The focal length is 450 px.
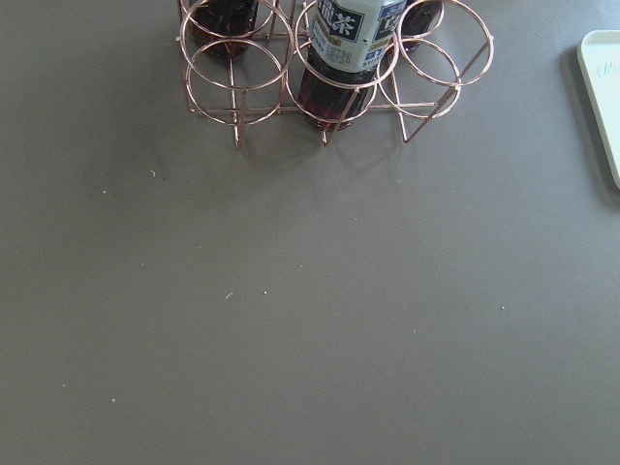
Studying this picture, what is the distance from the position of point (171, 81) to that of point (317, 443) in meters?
0.368

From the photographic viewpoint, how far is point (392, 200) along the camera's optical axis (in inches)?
18.39

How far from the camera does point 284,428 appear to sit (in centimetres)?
39.9

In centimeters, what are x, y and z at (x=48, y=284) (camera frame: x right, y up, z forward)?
(-22.3, -4.2, 38.3)

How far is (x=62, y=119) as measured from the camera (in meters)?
0.414

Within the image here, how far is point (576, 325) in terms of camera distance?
1.580ft

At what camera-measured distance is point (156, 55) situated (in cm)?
44.5

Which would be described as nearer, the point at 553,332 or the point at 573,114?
the point at 553,332

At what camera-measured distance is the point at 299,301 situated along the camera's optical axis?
0.425 m

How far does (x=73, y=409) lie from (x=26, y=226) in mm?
160

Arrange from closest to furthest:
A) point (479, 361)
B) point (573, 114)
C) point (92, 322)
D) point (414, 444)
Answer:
point (92, 322) → point (414, 444) → point (479, 361) → point (573, 114)

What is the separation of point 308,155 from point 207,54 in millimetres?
145

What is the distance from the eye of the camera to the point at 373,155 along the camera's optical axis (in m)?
0.473

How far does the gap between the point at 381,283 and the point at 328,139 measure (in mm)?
153

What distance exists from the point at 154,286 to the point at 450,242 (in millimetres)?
296

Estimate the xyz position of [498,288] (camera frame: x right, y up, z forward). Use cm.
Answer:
(19.7, -5.5, 47.1)

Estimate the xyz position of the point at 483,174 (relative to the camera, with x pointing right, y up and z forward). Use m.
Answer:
(0.191, 0.066, 0.496)

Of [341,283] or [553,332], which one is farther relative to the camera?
[553,332]

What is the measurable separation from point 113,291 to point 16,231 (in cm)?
9.7

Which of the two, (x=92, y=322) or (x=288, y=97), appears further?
(x=288, y=97)

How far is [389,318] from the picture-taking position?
440 millimetres

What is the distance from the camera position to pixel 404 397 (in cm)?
42.7

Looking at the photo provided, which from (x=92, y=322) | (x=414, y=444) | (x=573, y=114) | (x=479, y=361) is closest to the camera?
(x=92, y=322)
